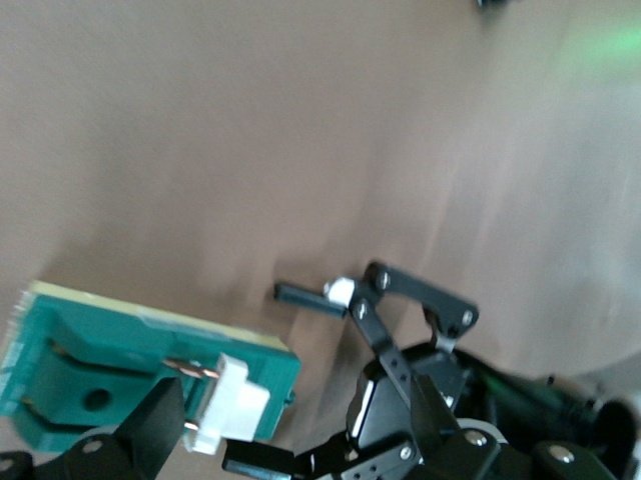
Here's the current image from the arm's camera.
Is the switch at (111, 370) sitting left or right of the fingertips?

Left.

